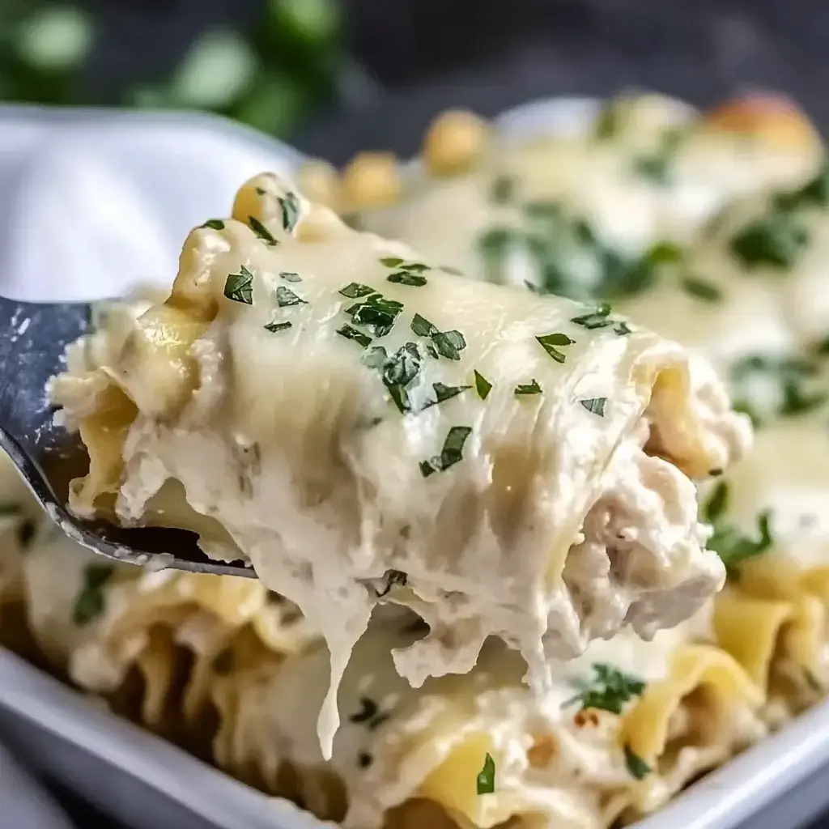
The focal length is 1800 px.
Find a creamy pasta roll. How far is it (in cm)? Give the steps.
Pixel: (406, 444)
Edges: (58, 379), (720, 563)
Span in the image = √((720 - 58)² + (563 - 379)²) = 687 px
Physical span ≈ 9.5 cm
Depth = focal length · physical span / span in the image = 1800 · 9.5 / 687 = 24.9 cm
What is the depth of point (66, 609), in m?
0.300
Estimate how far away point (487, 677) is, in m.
0.284
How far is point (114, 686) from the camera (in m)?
0.298
